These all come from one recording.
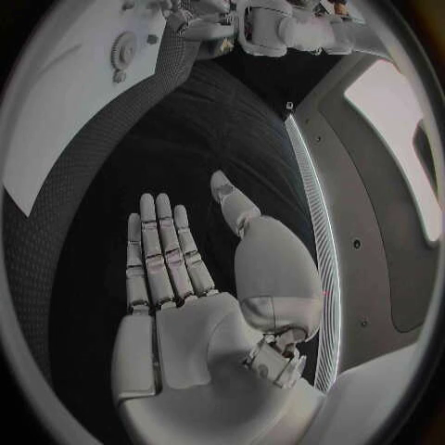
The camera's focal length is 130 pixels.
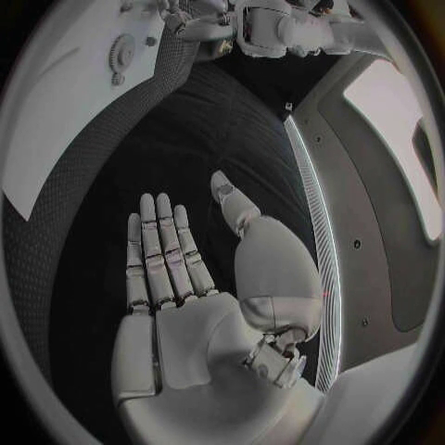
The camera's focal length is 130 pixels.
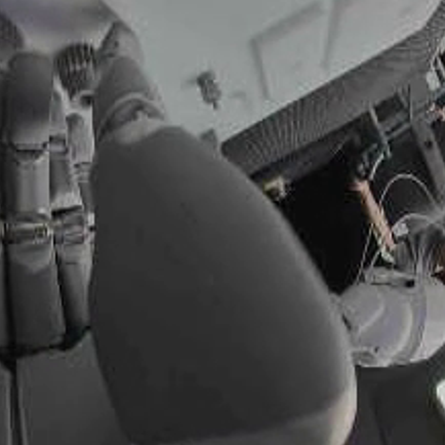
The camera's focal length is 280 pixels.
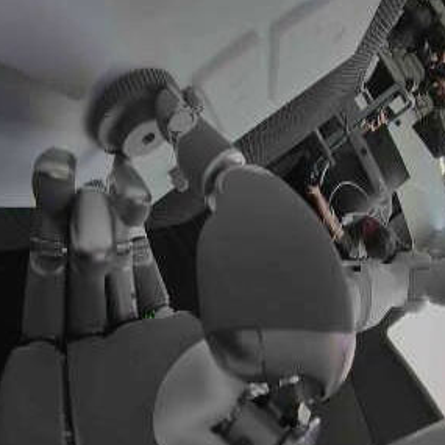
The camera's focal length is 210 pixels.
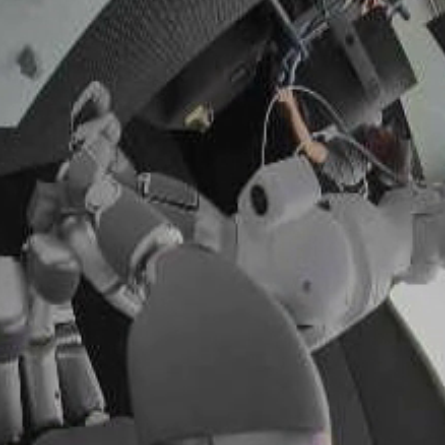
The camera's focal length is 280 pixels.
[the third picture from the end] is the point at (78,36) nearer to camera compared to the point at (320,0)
yes
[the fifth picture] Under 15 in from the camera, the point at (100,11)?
yes
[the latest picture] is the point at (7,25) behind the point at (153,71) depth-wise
no
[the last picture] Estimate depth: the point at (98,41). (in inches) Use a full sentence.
The point at (98,41) lies at roughly 11.3 in from the camera.
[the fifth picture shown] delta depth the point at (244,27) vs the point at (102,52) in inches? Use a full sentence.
The depth of the point at (244,27) exceeds that of the point at (102,52) by 37.7 in.
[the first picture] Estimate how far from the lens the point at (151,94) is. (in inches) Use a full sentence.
The camera sees the point at (151,94) at a depth of 11.4 in.
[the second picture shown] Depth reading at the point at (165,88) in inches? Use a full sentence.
The camera depth at the point at (165,88) is 13.9 in.
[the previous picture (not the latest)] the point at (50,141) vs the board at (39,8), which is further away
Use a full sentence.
For the point at (50,141) versus the board at (39,8), the deeper object is the point at (50,141).
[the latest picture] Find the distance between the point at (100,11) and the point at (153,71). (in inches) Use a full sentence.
The segment joining the point at (100,11) and the point at (153,71) has a length of 11.1 in.
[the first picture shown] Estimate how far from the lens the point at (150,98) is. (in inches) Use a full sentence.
Looking through the camera, the point at (150,98) is about 11.7 in away.
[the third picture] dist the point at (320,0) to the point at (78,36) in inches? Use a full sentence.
The vector from the point at (320,0) to the point at (78,36) has a length of 5.7 in.
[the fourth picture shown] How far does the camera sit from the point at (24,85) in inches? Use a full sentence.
The camera sees the point at (24,85) at a depth of 2.1 in.
